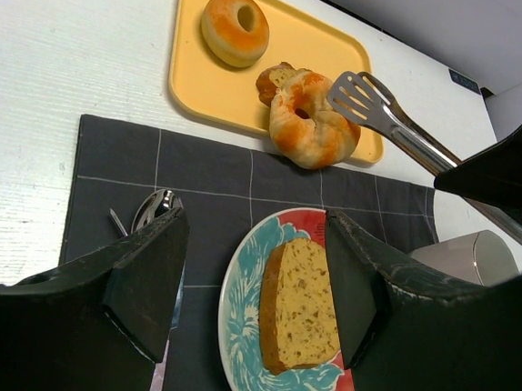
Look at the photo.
Right now, the grey placemat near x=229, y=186 is 22 cm from the gripper tips.
To grasp the plate near x=239, y=343, the jaws have to slide left.
The separation between the fingertips and the bread slice near x=297, y=326 measures 20 cm.
Relative to the camera, the plate near x=239, y=343 sits at a depth of 29 cm.
